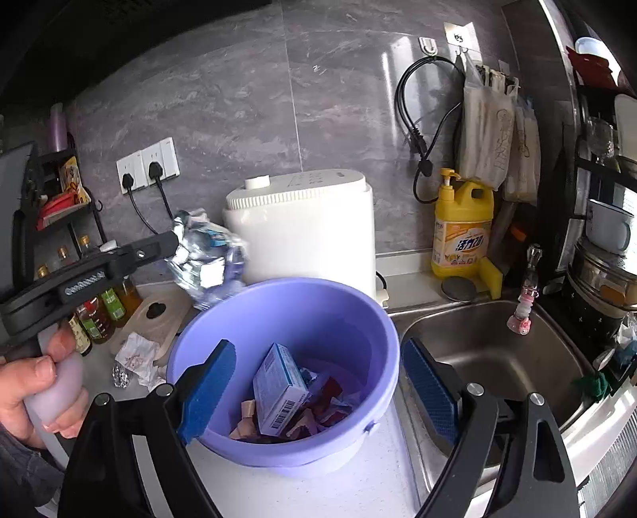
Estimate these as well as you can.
Q1. From this vantage point, how far off is the blue box @ (279, 387) in inches? A rough figure will do.
A1. 8

Q2. For this image, is the yellow detergent bottle @ (462, 231) less than 30 inches away from the camera?
A2. yep

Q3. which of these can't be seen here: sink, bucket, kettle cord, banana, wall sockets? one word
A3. Banana

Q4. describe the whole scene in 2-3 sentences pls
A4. A gripper with blue pads is held over a kitchen counter, above a purple bucket containing a small box and assorted wrappers. Behind the bucket are a white lidded appliance, crumpled silver foil and a yellow detergent bottle. A metal sink is on the right, with shelves of pots and dishes beside it.

Q5. How far from the camera would you say the point at (110, 241) is in inches? A rough figure will do.
A5. 17

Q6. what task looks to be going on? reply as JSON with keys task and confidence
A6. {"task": "clearing trash from the counter into a bucket", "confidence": "medium"}

